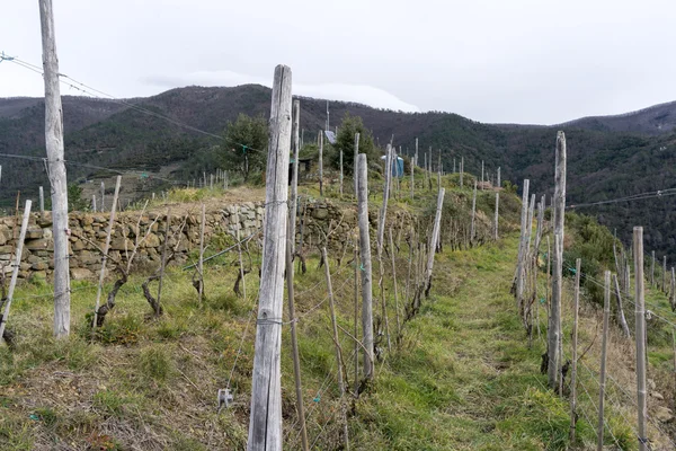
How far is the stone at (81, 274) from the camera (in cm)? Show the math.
Edges: (70, 273), (93, 273)
Actual span: about 39.7 cm
Span in the image = 93 - 70 = 23 px
Focal length: about 450 px
Depth = focal length * actual span / span in the image = 450 * 39.7 / 23 = 776.7 cm
